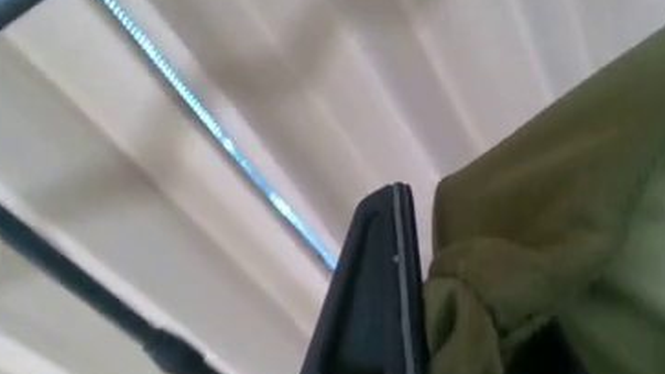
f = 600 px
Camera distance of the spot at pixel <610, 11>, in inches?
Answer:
27.9 inches
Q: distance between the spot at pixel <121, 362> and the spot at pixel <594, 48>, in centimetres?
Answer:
71.9 centimetres
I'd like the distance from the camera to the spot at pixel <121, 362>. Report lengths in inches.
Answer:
30.6 inches
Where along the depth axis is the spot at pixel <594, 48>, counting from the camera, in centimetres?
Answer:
73.4 centimetres
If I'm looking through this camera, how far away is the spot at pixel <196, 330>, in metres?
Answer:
0.781 metres
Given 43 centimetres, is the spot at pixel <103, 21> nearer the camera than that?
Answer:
no
